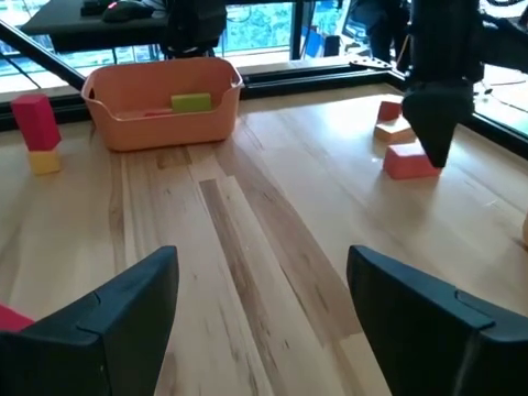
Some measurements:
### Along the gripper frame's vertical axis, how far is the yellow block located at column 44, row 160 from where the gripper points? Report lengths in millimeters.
Shift 53 millimeters down.

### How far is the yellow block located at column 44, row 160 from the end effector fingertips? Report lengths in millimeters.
I'd put it at 410 millimeters.

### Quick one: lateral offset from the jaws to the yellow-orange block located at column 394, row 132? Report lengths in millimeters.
209 millimeters right, more or less.

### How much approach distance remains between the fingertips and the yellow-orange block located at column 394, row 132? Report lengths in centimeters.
It's 39.4 centimeters.

